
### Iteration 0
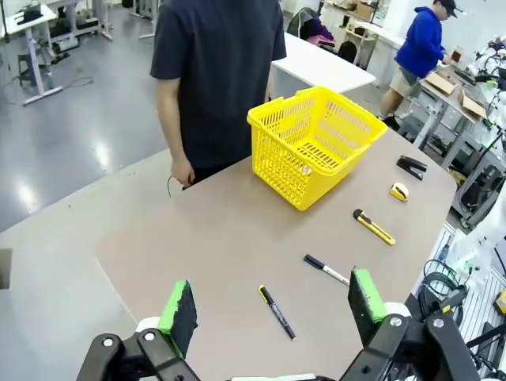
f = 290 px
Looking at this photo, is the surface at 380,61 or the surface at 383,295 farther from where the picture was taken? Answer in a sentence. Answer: The surface at 380,61 lies farther out.
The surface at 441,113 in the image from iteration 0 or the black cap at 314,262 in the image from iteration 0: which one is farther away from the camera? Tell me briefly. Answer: the surface at 441,113 in the image from iteration 0
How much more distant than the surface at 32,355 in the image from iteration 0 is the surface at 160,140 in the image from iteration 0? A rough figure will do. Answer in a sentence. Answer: The surface at 160,140 in the image from iteration 0 is 1.2 meters farther back.

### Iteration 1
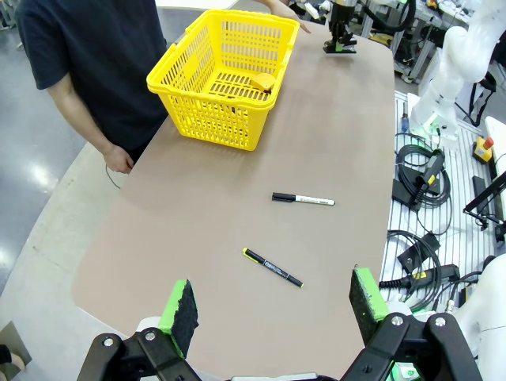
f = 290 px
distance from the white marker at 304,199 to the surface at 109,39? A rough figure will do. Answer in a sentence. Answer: I'd say 0.6 meters.
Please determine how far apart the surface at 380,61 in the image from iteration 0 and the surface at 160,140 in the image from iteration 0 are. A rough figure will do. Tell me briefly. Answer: About 3.3 meters apart.
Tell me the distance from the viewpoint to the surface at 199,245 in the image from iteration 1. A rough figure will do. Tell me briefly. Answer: Looks like 0.6 meters.
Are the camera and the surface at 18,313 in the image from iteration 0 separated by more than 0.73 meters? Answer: yep
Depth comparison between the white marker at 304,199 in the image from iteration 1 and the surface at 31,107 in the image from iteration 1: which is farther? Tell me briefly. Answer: the surface at 31,107 in the image from iteration 1
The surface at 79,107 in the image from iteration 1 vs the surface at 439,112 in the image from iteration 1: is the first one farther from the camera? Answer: nope
